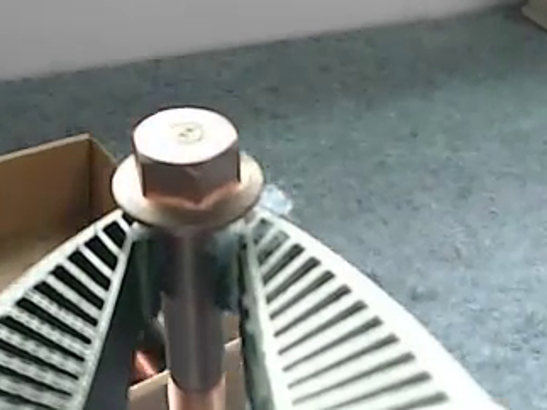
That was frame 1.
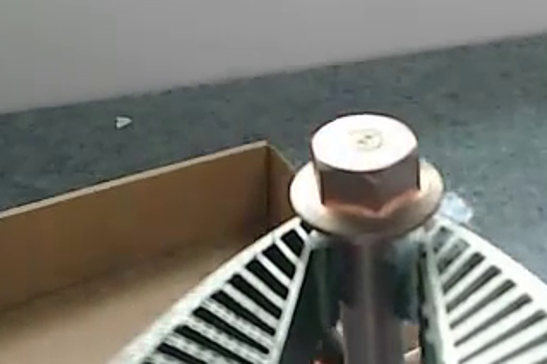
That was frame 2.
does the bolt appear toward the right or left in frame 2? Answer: right
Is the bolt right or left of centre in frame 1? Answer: left
